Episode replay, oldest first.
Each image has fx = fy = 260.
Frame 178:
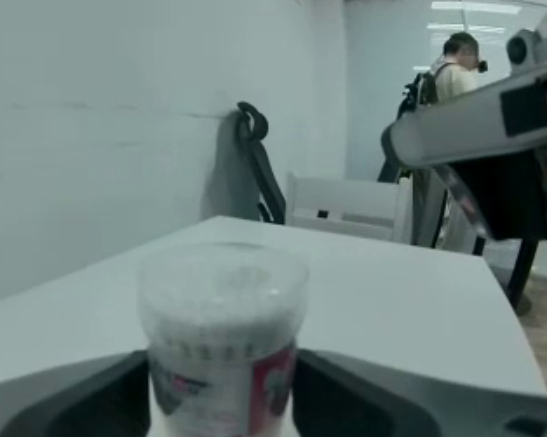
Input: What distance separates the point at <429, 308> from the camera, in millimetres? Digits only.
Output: 298
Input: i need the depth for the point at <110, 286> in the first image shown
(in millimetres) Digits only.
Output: 317
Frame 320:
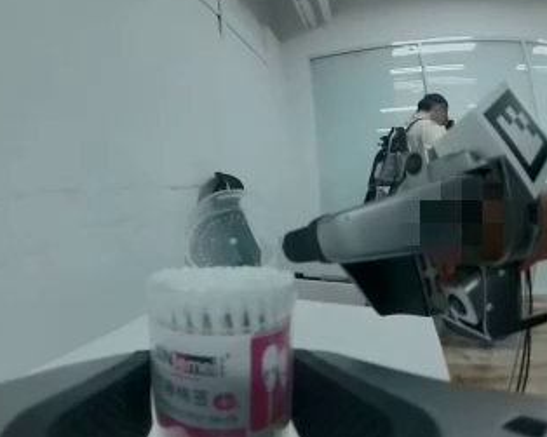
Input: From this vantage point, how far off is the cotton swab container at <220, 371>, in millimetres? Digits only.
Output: 69
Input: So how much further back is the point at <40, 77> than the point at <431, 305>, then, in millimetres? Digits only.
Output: 290
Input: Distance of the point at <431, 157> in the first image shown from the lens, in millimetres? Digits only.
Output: 110
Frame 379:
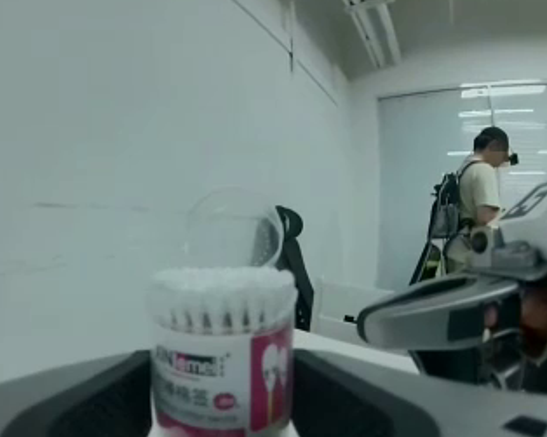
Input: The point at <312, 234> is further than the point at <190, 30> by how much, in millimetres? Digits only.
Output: 913
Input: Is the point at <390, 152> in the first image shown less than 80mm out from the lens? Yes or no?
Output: No
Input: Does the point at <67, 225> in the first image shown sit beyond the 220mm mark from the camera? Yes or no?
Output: Yes
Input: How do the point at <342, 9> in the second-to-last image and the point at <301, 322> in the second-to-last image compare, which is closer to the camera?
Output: point at <301, 322> in the second-to-last image
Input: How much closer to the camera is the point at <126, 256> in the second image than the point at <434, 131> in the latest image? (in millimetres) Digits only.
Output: 1619
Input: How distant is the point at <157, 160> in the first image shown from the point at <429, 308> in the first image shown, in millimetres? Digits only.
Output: 791
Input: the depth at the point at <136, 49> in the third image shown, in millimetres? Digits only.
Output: 674
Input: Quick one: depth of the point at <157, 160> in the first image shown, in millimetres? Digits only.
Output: 774
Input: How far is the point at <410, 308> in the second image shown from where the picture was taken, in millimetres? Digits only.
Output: 193
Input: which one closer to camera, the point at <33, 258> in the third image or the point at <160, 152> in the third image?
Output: point at <33, 258> in the third image
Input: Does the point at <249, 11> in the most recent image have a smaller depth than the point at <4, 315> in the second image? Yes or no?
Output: No
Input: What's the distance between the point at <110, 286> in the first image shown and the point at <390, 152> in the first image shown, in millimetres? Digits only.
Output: 366
